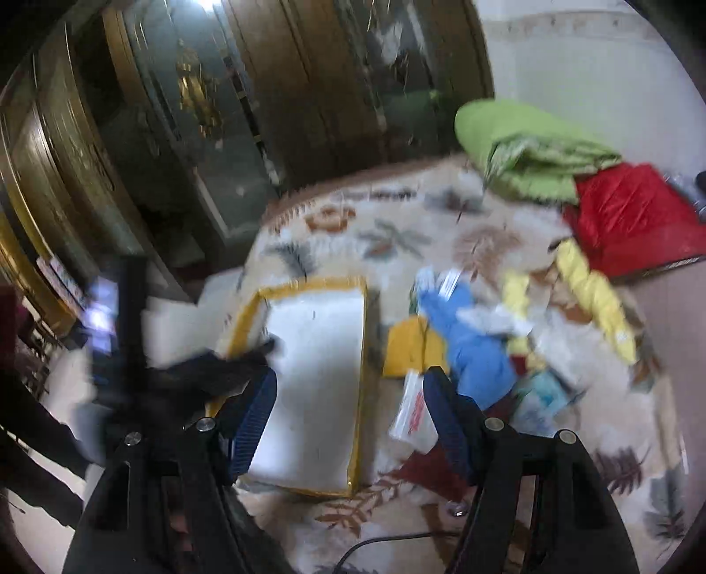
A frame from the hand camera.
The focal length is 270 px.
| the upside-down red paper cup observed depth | Not in view |
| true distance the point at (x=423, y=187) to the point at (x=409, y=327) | 43.0 cm |
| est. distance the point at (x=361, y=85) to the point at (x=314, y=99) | 19.1 cm |
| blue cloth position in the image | (x=472, y=345) |
